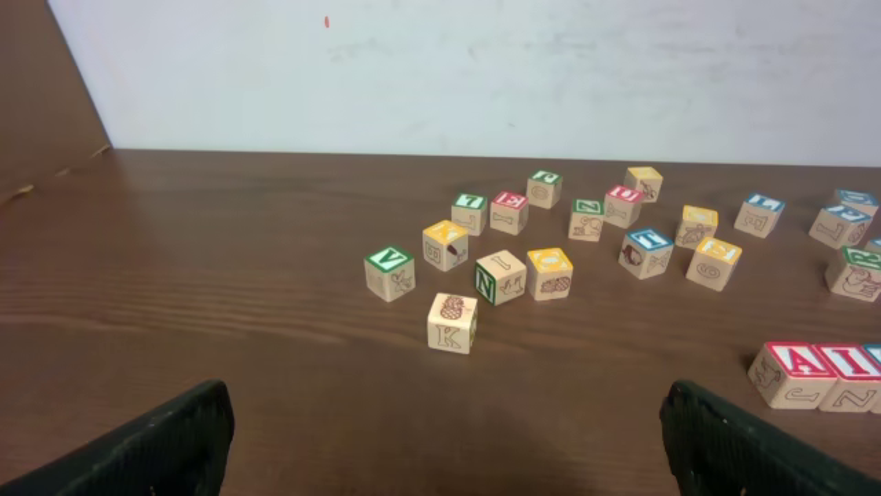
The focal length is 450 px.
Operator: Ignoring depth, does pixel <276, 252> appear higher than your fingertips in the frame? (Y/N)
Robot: Y
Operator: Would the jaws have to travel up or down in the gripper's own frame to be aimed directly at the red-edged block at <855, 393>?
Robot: down
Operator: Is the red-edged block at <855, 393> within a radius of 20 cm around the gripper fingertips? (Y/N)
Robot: N
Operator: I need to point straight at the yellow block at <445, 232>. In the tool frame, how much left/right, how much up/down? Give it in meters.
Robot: right: 0.001 m, down: 0.090 m
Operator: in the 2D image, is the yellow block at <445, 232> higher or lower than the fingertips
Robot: higher
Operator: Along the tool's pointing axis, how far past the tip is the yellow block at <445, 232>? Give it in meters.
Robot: approx. 0.293 m
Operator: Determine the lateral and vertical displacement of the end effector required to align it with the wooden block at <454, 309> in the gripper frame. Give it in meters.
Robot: right: 0.008 m, down: 0.104 m
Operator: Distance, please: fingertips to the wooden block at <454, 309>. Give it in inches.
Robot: approx. 8.6 in
